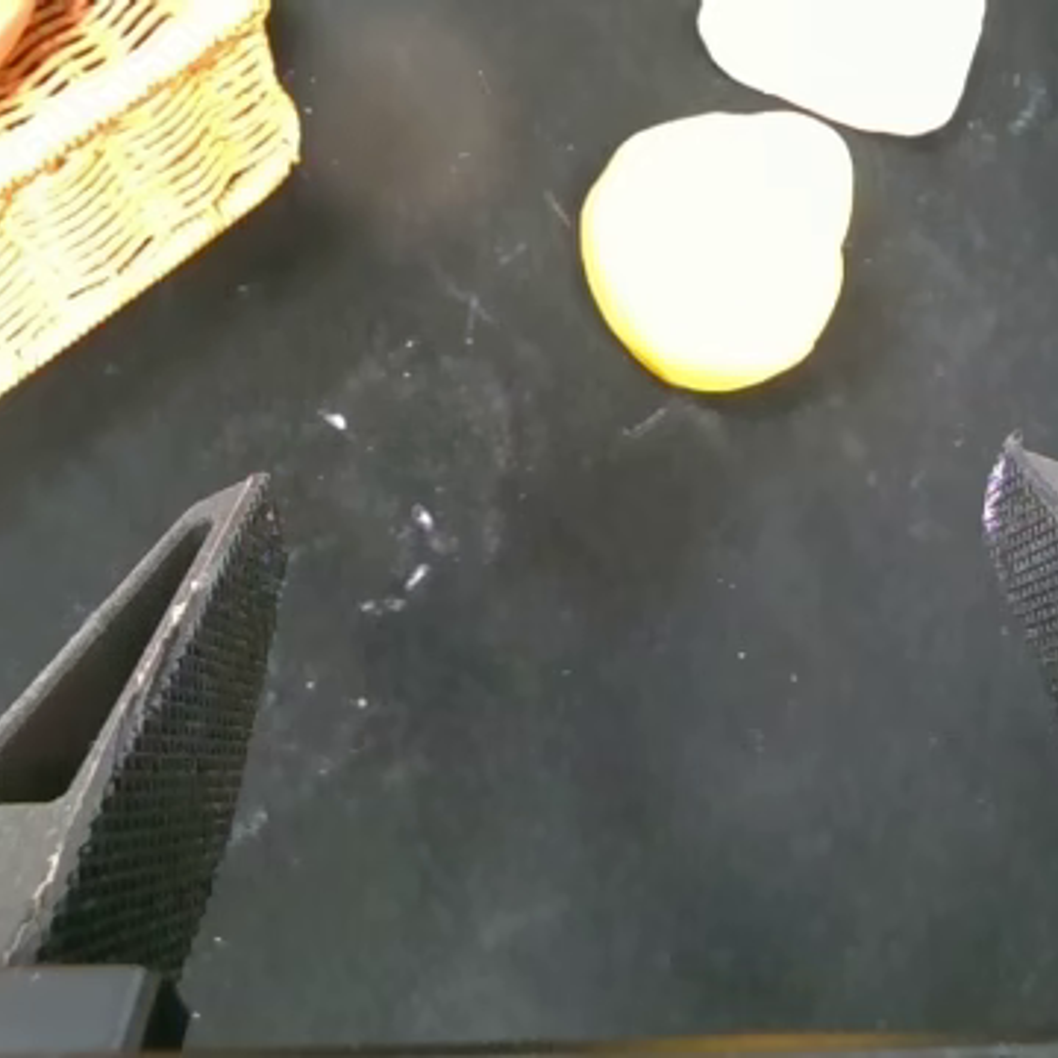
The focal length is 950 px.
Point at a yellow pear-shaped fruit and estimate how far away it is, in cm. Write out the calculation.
Location: (715, 210)
Edges: (717, 116), (717, 389)
Apparent size = 389 - 116 = 273 px
True size ≈ 7.1 cm
Depth = focal length * true size / apparent size = 950 * 7.1 / 273 = 24.7 cm
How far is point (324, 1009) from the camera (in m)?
0.218
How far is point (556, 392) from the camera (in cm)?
27.1
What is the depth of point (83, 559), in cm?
24.3
